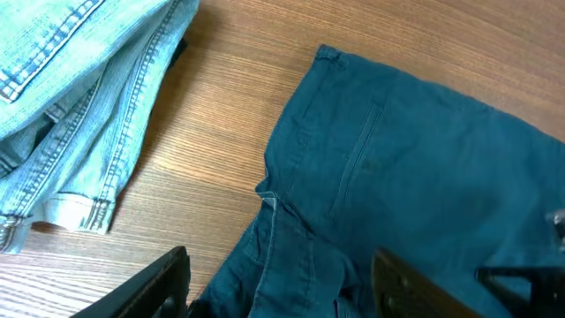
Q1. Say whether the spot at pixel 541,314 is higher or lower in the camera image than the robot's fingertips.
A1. Lower

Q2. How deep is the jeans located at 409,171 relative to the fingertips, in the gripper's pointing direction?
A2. 22.1 centimetres

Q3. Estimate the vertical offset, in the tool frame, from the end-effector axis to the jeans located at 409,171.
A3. Down by 8.6 centimetres

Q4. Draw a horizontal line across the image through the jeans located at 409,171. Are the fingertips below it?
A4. Yes

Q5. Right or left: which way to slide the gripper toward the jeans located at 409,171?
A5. Right

